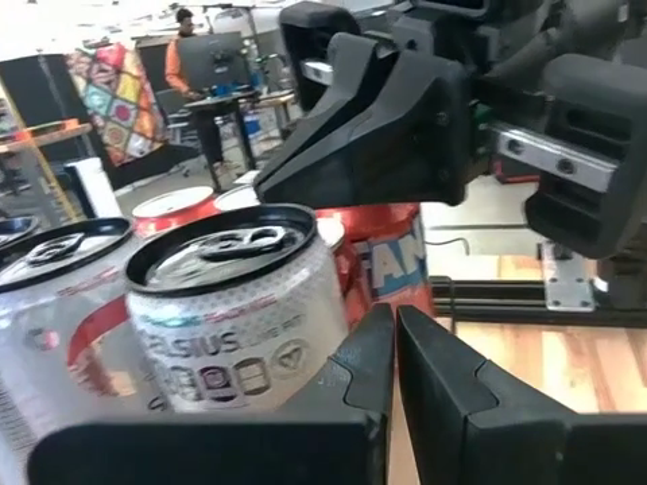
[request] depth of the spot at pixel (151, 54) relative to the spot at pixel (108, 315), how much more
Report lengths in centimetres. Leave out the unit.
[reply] 487.4
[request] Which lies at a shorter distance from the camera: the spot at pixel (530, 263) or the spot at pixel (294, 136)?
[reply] spot at pixel (294, 136)
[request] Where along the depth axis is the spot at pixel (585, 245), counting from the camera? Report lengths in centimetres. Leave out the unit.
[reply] 14.6
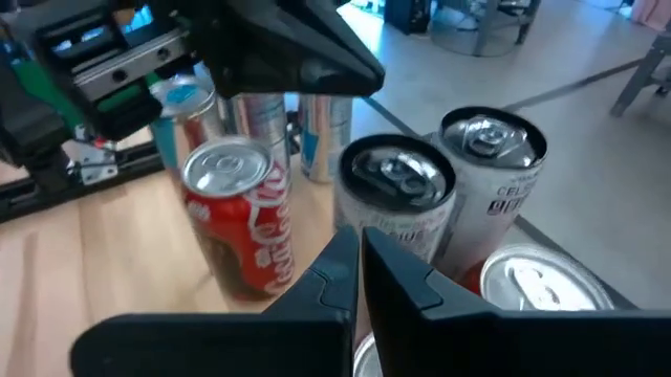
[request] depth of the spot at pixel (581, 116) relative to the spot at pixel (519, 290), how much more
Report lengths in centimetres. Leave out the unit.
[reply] 217.3
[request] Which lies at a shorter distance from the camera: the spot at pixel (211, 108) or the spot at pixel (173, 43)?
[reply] spot at pixel (173, 43)
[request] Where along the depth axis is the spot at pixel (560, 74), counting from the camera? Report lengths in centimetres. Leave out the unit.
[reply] 278.1
